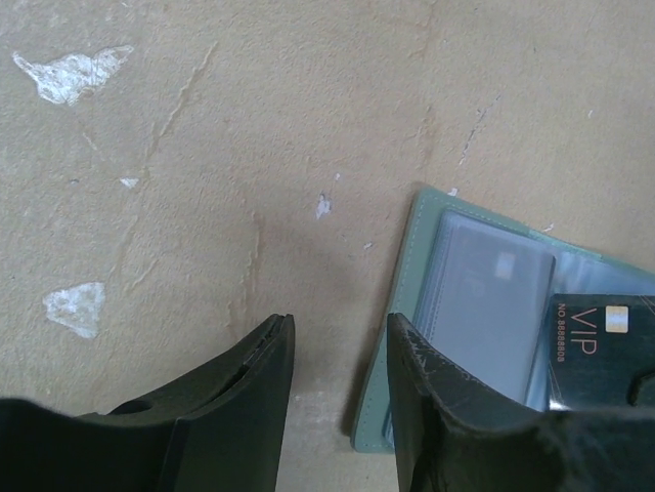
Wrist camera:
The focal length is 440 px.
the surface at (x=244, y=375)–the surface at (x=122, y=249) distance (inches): 2.9
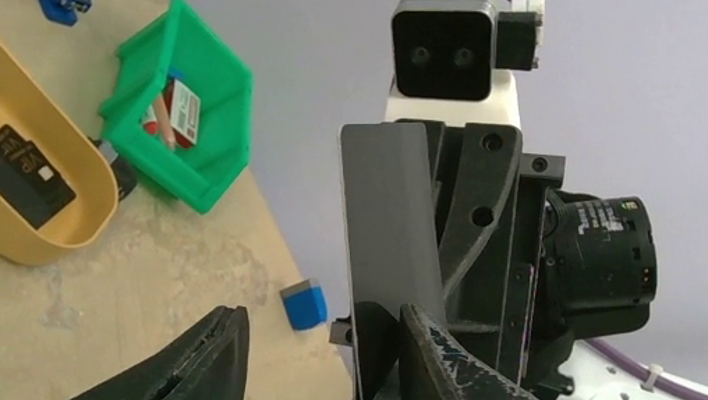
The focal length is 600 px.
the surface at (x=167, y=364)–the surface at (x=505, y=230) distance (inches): 6.1
